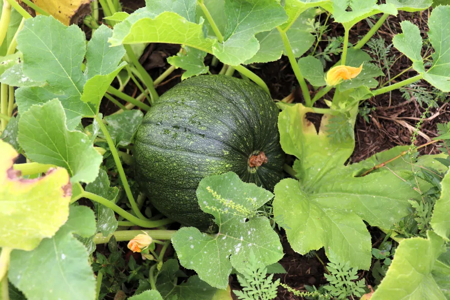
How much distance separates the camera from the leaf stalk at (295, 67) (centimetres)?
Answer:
around 94.1 centimeters
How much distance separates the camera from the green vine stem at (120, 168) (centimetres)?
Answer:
around 89.3 centimeters
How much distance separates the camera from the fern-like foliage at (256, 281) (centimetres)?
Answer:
around 75.5 centimeters
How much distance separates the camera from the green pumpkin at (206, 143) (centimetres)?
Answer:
around 88.6 centimeters
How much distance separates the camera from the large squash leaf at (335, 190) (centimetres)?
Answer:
around 94.6 centimeters
